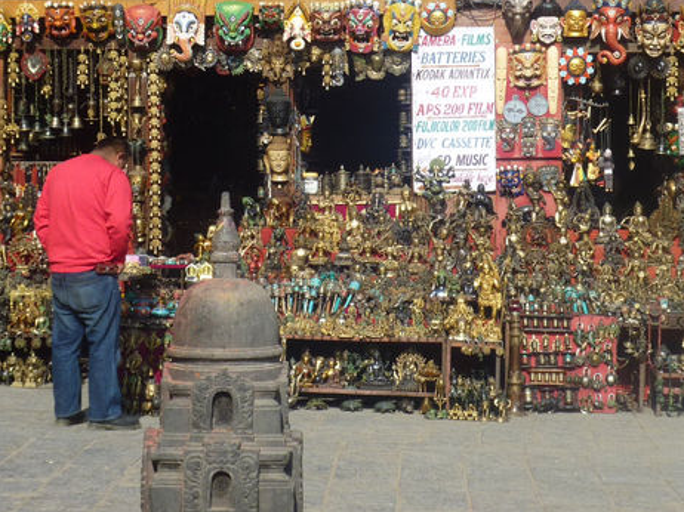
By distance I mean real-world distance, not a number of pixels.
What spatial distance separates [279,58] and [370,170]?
1506 mm

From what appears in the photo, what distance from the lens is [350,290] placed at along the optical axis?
35.9ft

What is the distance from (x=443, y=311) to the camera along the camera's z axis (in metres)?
10.7

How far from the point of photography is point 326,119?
15029 millimetres

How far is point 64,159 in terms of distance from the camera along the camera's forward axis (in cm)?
1417

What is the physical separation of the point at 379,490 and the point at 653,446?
240 cm

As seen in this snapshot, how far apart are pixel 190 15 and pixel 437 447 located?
5735 mm

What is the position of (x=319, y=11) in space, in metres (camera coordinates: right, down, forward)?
(-0.23, -2.49, 12.91)

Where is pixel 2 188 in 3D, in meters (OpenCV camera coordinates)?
(-3.53, -0.70, 13.30)

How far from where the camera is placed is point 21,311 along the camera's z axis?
11358mm

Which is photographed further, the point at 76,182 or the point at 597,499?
the point at 76,182

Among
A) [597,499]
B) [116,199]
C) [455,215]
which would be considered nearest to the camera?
[597,499]

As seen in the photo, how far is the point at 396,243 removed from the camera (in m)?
11.8

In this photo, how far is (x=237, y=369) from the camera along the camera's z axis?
6363 mm

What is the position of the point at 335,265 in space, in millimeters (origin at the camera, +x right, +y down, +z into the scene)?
(-59, 83, 11475)

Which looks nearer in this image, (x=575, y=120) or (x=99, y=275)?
(x=99, y=275)

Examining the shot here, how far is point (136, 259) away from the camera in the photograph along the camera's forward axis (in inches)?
442

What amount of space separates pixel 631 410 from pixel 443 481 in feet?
9.33

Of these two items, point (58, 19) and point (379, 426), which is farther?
point (58, 19)

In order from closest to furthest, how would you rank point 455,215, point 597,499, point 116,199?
point 597,499, point 116,199, point 455,215

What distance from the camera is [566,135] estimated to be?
42.4 feet

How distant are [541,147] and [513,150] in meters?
0.28

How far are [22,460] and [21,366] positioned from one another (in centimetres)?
271
